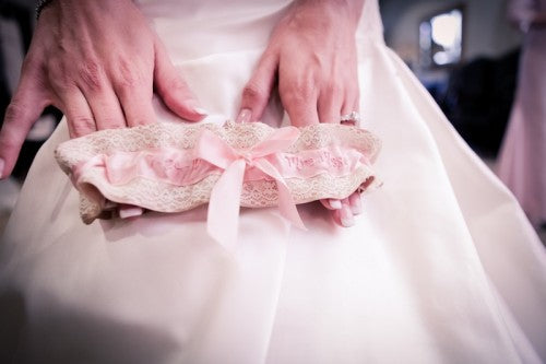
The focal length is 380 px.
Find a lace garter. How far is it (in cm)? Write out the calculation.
Position in the image: (215, 169)
Edge pixels: (67, 174), (375, 159)
Size in the image = sqrt((375 - 67)^2 + (174 - 159)^2) = 308 px
Physical size: about 20.7 cm
Depth = focal length * physical size / size in the image = 380 * 20.7 / 308 = 25.5 cm
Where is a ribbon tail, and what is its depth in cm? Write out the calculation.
Position in the image: (226, 206)
Edge pixels: (220, 243), (235, 161)
Size in the image = sqrt((235 - 220)^2 + (243 - 161)^2) = 83 px
Physical size: about 5.1 cm
Depth = focal length * physical size / size in the image = 380 * 5.1 / 83 = 23.3 cm
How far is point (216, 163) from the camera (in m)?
0.247
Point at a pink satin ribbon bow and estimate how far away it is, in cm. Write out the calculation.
Position in the image: (236, 178)
Edge pixels: (214, 238), (277, 129)
Size in the image = sqrt((277 - 214)^2 + (238 - 129)^2) = 126 px
Physical size: about 8.1 cm
Depth = focal length * physical size / size in the image = 380 * 8.1 / 126 = 24.4 cm
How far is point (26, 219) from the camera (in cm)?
31.2
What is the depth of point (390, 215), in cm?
30.8
